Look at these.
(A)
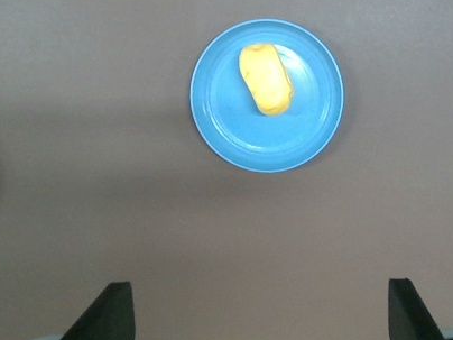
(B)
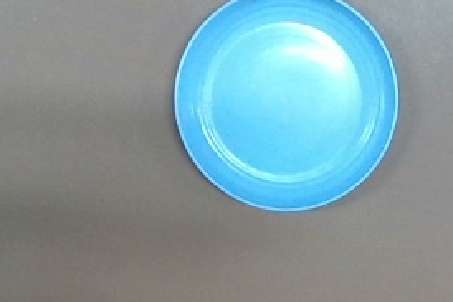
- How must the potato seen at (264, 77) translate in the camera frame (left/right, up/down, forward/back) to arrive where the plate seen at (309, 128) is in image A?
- Right 5.6 cm / down 6.0 cm / forward 5.5 cm
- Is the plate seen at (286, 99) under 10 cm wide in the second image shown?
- No
